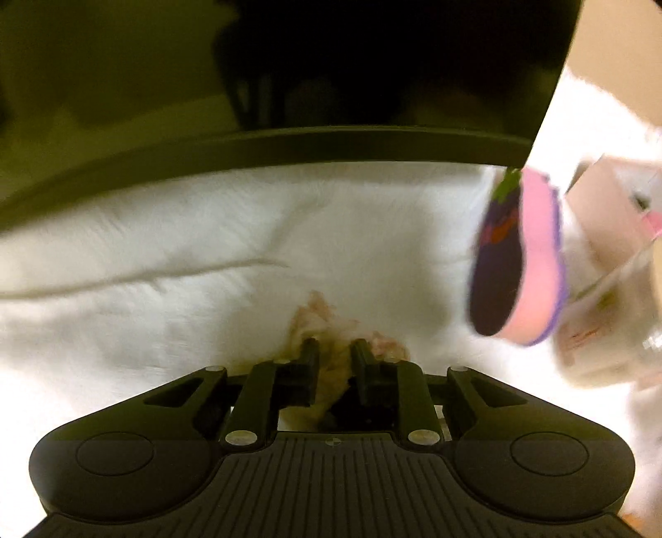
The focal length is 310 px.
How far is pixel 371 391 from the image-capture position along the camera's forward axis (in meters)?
0.095

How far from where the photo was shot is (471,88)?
0.282ft

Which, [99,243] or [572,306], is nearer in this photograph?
[99,243]

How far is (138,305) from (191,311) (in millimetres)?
30

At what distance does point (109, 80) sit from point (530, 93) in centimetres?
14.9

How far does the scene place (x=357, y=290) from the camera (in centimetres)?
16.9

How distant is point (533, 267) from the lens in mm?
120

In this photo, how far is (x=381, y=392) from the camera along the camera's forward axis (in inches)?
3.72

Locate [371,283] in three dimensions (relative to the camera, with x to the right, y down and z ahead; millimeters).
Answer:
(22, 5, 172)

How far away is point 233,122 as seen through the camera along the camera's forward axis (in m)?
0.093

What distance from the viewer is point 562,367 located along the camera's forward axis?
6.22 inches

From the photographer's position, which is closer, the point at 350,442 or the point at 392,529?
the point at 392,529

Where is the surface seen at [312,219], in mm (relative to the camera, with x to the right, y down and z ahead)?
(-11, -29, 166)

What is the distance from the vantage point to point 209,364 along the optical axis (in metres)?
0.118

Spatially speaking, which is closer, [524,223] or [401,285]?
[524,223]

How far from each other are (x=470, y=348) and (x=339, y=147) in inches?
5.30

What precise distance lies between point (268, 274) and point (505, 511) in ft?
0.433

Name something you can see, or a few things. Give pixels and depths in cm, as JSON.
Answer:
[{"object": "white fluffy cloth", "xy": [166, 269], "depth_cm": 14.1}]
